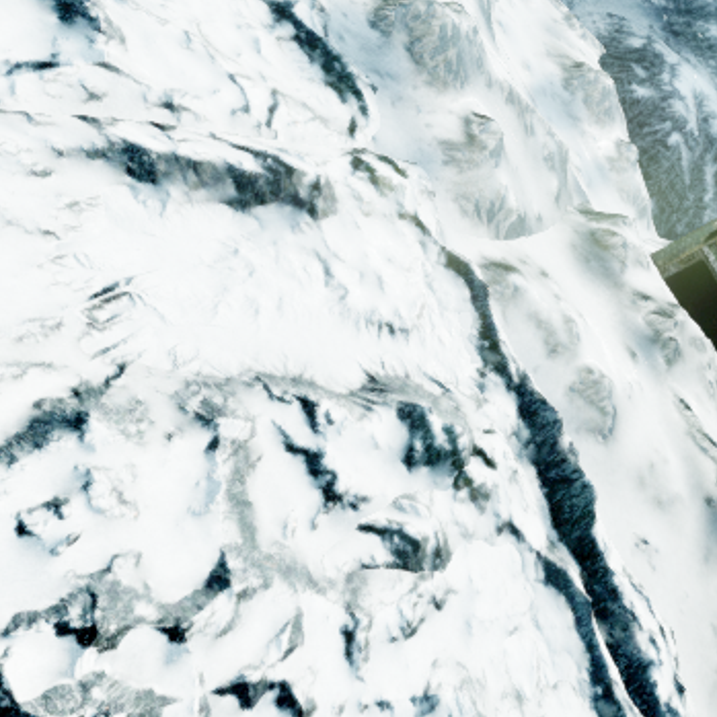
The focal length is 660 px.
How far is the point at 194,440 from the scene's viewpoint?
2991 mm

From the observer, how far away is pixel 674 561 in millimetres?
5718

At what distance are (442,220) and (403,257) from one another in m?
0.87

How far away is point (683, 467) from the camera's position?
21.0 ft

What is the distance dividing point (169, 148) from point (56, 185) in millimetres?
690

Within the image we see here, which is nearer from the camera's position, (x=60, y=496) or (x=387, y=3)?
(x=60, y=496)

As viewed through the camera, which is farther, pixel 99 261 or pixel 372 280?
pixel 372 280

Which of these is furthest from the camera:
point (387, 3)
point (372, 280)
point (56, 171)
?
point (387, 3)

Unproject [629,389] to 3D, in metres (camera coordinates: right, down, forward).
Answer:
(2.71, 0.30, 6.31)

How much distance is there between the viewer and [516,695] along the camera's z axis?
152 inches

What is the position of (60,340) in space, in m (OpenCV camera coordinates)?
(-1.15, -0.11, 2.91)

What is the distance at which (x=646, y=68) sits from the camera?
36.1 ft

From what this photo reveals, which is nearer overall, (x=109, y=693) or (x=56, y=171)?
(x=109, y=693)

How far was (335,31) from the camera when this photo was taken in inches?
224

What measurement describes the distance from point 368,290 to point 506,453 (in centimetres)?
148

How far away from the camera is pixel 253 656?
2.74 metres

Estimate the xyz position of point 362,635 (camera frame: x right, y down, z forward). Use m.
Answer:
(0.06, 1.18, 3.16)

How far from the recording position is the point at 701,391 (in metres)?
7.27

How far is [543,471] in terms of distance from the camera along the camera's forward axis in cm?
510

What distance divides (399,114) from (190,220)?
286 cm

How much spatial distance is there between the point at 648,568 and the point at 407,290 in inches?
122

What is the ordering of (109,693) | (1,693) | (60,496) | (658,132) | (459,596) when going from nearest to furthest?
(1,693), (109,693), (60,496), (459,596), (658,132)

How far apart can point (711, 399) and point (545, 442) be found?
135 inches
